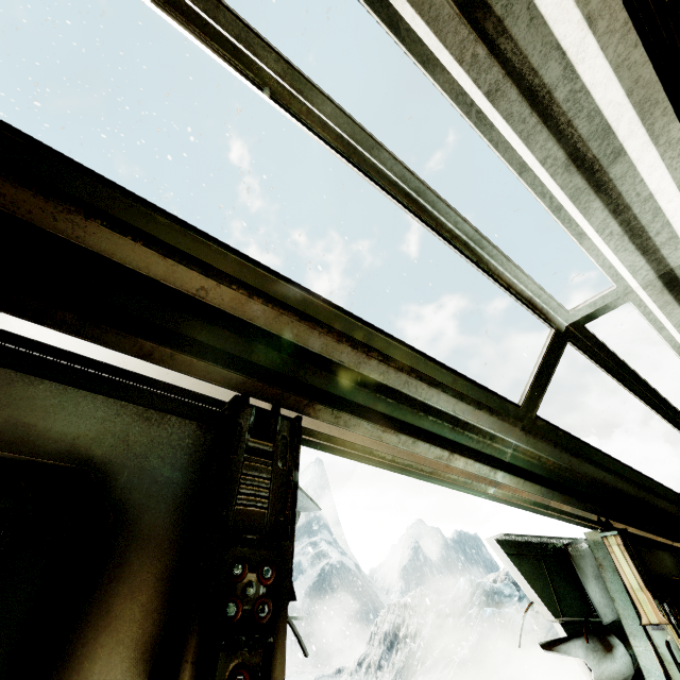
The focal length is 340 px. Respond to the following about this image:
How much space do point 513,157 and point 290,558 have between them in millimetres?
1844

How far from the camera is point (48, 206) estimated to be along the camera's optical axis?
1077 millimetres

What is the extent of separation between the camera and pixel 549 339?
2.33 m

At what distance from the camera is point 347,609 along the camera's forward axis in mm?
40031

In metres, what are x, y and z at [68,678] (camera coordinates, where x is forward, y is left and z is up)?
(0.82, 0.65, -0.81)

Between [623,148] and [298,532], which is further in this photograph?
[298,532]

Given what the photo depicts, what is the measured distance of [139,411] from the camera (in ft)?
4.02

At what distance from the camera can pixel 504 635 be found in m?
14.0

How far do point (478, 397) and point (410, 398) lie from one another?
53 centimetres

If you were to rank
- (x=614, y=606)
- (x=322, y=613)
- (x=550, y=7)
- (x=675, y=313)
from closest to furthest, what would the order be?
(x=550, y=7) < (x=675, y=313) < (x=614, y=606) < (x=322, y=613)

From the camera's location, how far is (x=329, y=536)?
58312 mm

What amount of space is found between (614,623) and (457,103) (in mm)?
4559

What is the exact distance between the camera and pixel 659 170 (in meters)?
1.58

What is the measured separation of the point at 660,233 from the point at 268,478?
2.34 m

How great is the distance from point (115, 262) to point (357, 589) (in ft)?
175

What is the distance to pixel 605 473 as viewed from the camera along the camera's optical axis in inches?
118

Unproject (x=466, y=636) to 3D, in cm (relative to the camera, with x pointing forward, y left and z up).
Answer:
(1498, -559, -1308)

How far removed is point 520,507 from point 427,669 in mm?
17624

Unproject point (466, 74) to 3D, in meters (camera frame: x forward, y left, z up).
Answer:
(1.30, -0.49, 1.01)

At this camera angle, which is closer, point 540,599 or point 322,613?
point 540,599

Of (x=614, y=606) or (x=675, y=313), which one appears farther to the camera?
(x=614, y=606)

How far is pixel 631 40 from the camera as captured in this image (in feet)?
4.03

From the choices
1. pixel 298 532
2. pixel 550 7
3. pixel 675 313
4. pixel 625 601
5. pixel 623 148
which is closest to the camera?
pixel 550 7
